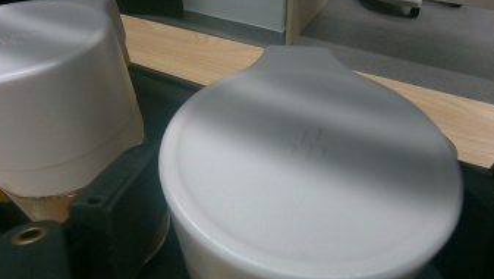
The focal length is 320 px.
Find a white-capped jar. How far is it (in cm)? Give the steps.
Pixel: (308, 182)
Endpoints: (160, 179), (461, 179)
Size in pixels = 461 - 160 = 301 px
Physical size ≈ 6.1 cm
Depth = focal length * physical size / size in pixels = 320 * 6.1 / 301 = 6.5 cm
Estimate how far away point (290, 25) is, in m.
1.604
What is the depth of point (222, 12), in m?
1.722
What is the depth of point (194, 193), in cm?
6.2
